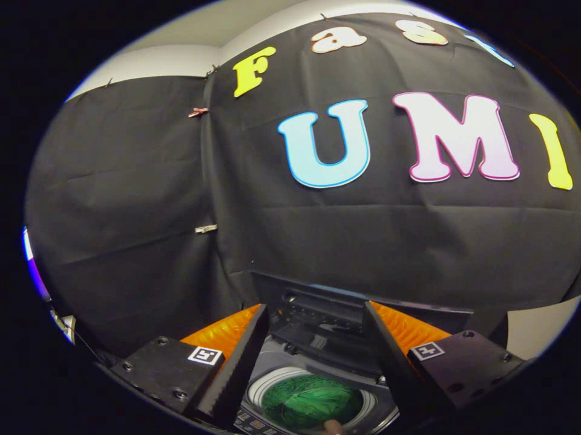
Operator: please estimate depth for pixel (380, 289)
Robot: 55.4 centimeters
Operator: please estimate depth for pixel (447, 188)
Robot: 39.6 centimeters
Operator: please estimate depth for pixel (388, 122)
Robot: 45.3 centimeters
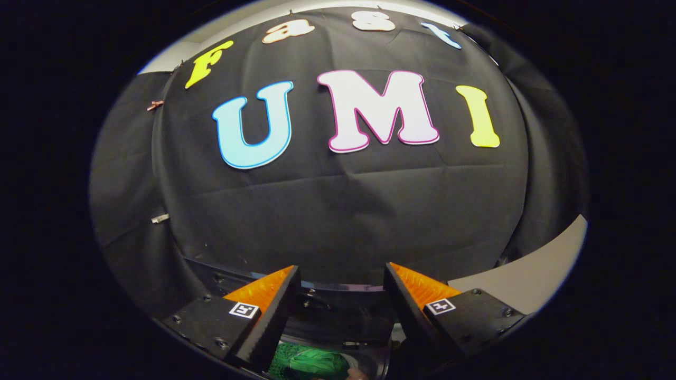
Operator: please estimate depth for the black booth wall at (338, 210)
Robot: 52.1 centimeters
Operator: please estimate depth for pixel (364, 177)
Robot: 49.4 centimeters
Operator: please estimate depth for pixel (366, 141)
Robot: 46.8 centimeters
